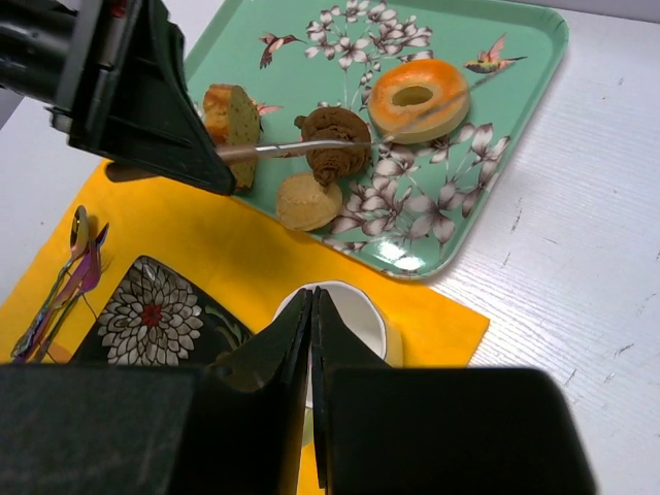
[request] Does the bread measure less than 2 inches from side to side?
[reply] No
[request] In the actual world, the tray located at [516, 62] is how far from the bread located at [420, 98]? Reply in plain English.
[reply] Measured in 3D, the distance from the tray to the bread is 4.2 inches.
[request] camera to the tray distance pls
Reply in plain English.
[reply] The photo places the tray at a depth of 15.8 inches.
